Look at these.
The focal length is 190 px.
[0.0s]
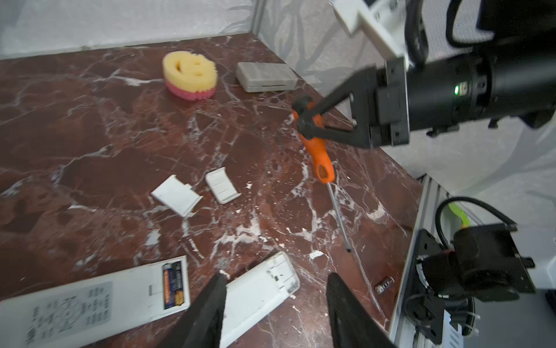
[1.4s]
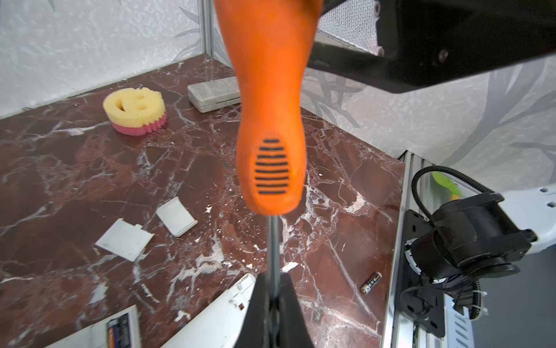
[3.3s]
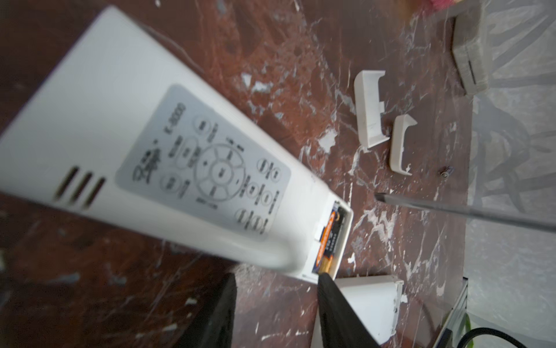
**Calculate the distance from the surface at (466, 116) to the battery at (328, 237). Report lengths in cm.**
Around 52.1 cm.

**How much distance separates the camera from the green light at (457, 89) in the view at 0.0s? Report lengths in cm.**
Around 15.5 cm.

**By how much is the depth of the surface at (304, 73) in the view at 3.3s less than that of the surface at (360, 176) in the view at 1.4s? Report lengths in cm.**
33.6 cm.

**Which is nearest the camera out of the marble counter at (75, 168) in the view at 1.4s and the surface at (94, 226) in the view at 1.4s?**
The surface at (94, 226) in the view at 1.4s.

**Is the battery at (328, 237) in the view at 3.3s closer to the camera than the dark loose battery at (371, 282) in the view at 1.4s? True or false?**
True.

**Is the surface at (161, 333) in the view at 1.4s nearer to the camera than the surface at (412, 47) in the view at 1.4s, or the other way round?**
The surface at (412, 47) in the view at 1.4s.

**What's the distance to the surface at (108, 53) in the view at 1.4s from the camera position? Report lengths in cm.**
Around 47.2 cm.

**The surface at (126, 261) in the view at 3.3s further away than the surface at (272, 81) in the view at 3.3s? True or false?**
False.

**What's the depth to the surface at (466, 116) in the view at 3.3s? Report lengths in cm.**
Around 43.4 cm.

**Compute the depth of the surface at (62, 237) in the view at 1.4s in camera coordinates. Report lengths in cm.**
Around 26.1 cm.

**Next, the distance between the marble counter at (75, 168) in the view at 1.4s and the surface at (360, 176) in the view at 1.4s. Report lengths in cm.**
Around 54.8 cm.

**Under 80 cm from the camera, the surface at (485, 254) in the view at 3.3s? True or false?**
True.

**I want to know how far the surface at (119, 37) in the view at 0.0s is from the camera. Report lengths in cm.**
Around 43.3 cm.

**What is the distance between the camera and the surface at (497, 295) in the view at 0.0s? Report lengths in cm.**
Around 27.5 cm.

